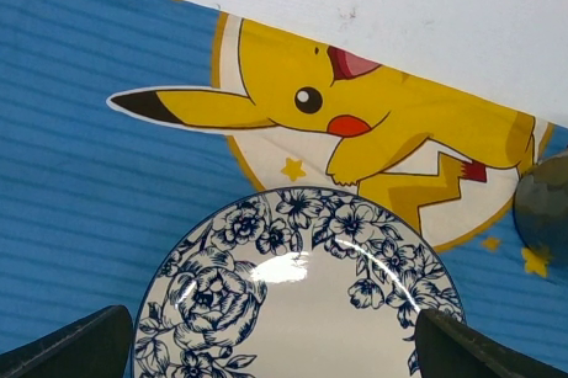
Along the approach direction, how far must the gripper still advance to reach the blue Pikachu placemat at column 25, row 207?
=> 128 millimetres
How far does the camera sit from the floral blue-and-white plate at column 296, row 365?
=> 312 millimetres
how far left-right is the blue Pikachu placemat at column 25, row 207 relative to the hand
=> left by 157 millimetres
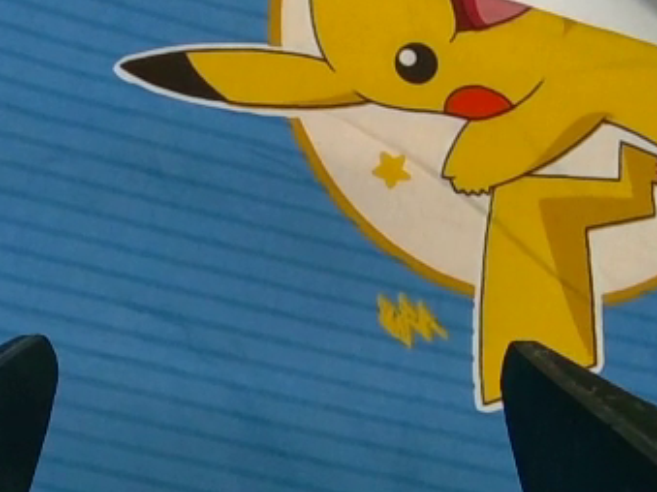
Along the approach direction, how far must the gripper still advance to reach the placemat at column 278, row 179?
=> 155 millimetres
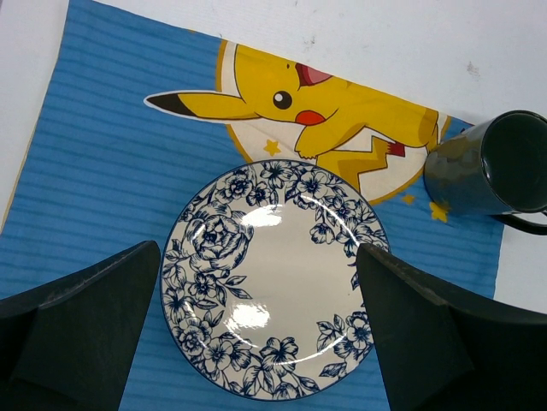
Along the approach direction, how far must the gripper still advance to reach the blue floral plate at column 273, row 278?
=> 69 millimetres
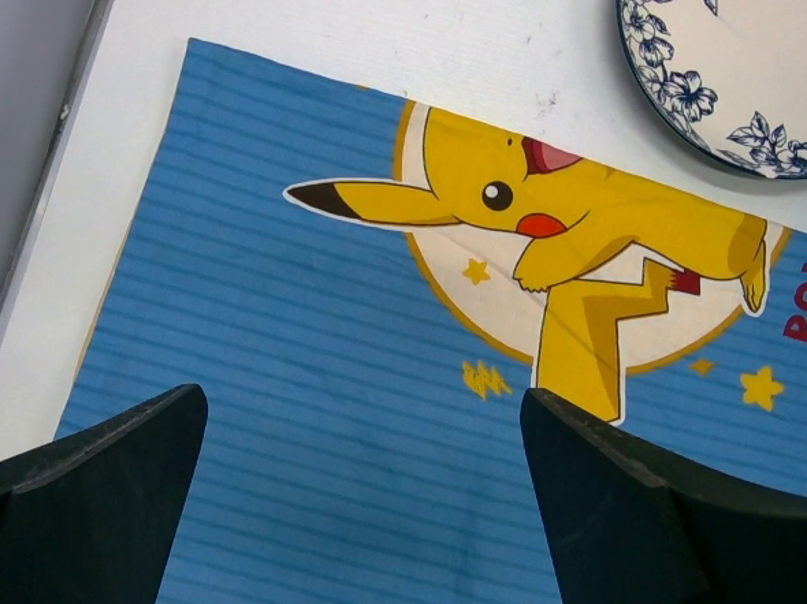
Along the approach direction, how far must the gripper still advance to reach the placemat at column 334, row 410?
=> 85 millimetres
